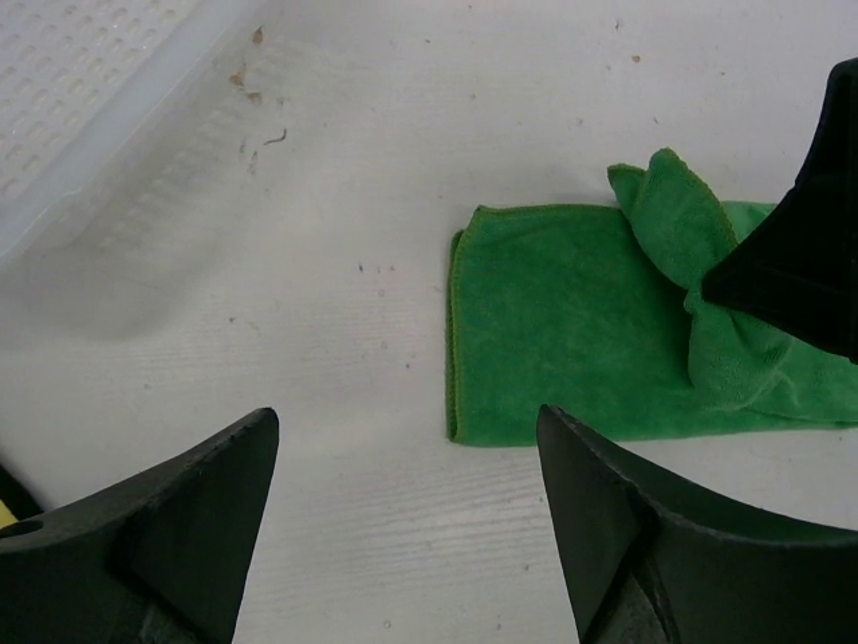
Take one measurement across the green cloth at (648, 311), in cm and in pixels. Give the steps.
Real span ~ 16.4 cm
Opposite edges: (641, 169), (655, 437)
Span in the image = sqrt((655 - 641)**2 + (437 - 169)**2) = 268 px
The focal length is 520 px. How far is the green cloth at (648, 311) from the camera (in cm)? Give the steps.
Depth = focal length * real span / span in the image = 520 * 16.4 / 268 = 31.8 cm
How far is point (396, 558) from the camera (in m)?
0.29
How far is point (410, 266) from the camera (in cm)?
31.4
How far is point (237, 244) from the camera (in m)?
0.29
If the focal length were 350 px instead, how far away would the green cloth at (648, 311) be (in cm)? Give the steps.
Depth = focal length * real span / span in the image = 350 * 16.4 / 268 = 21.4 cm
